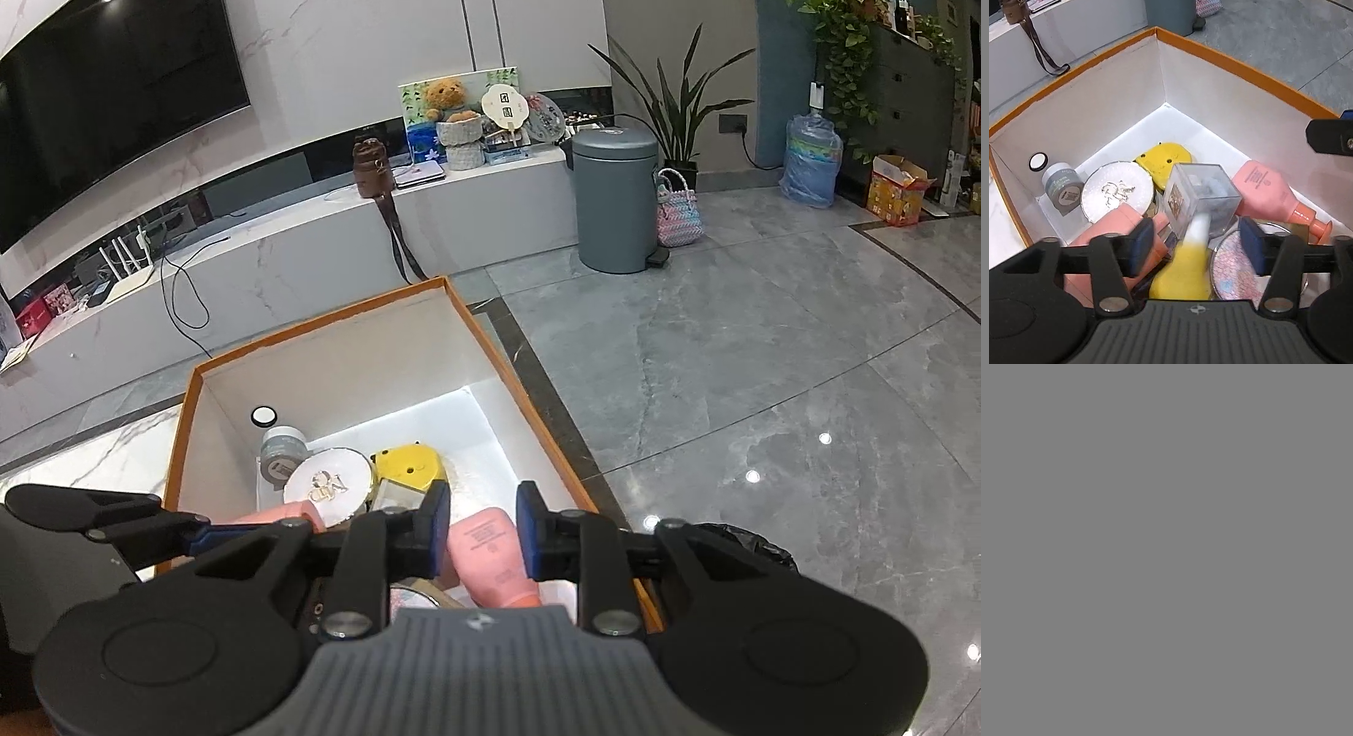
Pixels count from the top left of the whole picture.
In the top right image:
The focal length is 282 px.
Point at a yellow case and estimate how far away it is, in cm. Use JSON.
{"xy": [1164, 159], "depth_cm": 29.3}
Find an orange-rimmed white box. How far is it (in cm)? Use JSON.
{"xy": [1076, 70], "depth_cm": 24.3}
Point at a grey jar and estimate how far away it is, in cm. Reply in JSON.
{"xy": [1062, 185], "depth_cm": 25.6}
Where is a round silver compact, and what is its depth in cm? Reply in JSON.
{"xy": [1117, 191], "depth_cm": 26.4}
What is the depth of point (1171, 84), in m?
0.334
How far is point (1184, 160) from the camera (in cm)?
29.1
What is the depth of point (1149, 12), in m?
1.215
